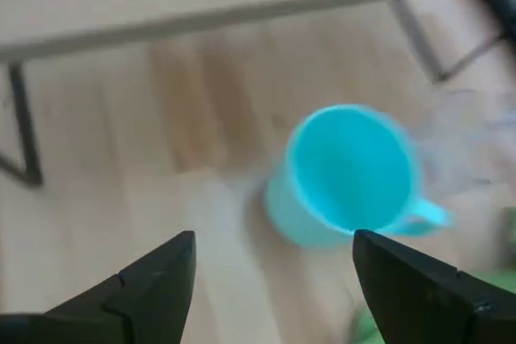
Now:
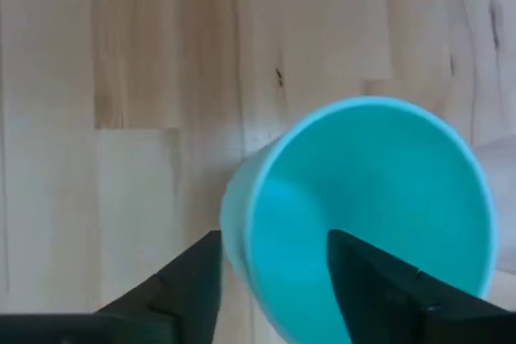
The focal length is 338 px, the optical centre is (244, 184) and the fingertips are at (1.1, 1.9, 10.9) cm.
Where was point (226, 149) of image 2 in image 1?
[256, 175]
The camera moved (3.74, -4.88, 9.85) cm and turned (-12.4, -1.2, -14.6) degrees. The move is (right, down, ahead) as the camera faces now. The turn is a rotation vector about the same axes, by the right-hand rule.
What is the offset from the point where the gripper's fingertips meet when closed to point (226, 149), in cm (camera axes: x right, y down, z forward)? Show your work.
Match in image 1: (256, 175)
Lens distortion: small
With the camera's turn undone = (256, 175) rotated by (12.4, 1.2, 14.6) degrees = (275, 105)
Disparity in x = 275 - 226 = 49 px
Pixels from centre = 275 - 244 = 31 px
Depth = (focal length × move right - pixels from centre × move ahead) / disparity = (338 × 3.74 - 31 × 9.85) / 49 = (1264.12 - 305.35) / 49 = 958.77 / 49 = 19.6 cm
Right of the camera = (x - centre x) × depth / focal length = (226 - 244) × 19.6 / 338 = -1.0 cm
Down from the camera = (y - centre y) × depth / focal length = (149 - 184) × 19.6 / 338 = -2.0 cm
Offset = (right, down, depth) - fingertips = (-1.0, -2.0, 19.6) - (1.1, 1.9, 10.9) = (-2.1, -3.9, 8.7) cm
Would the fingertips close on that exact spot? no
